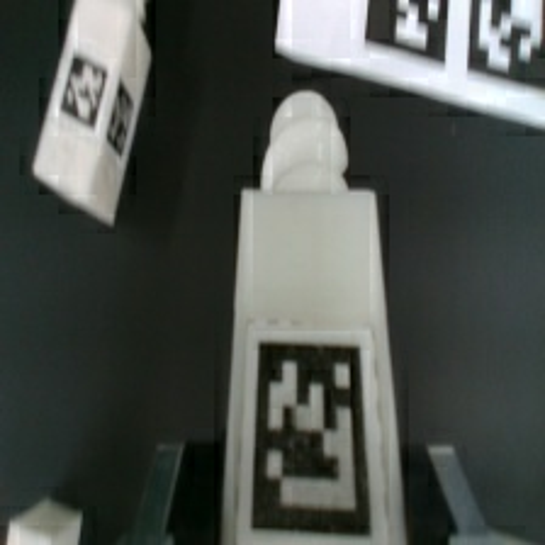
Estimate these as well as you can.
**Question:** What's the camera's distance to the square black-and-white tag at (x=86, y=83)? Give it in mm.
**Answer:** 199 mm

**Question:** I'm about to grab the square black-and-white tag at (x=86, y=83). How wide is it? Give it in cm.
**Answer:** 1.8 cm

